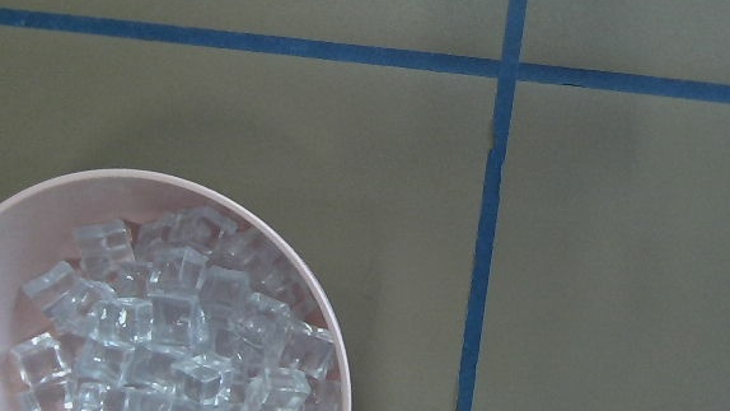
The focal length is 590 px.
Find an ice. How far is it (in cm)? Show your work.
Pixel: (41, 362)
Opposite edges: (20, 371), (62, 350)
Apparent size = √((62 − 20)² + (371 − 350)²) = 47 px
Physical size ≈ 2.4 cm
Distance = focal length × physical size / apparent size = 590 × 2.4 / 47 = 30.1 cm
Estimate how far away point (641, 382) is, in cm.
33.8
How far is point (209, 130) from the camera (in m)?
0.346
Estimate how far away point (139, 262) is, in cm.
30.3
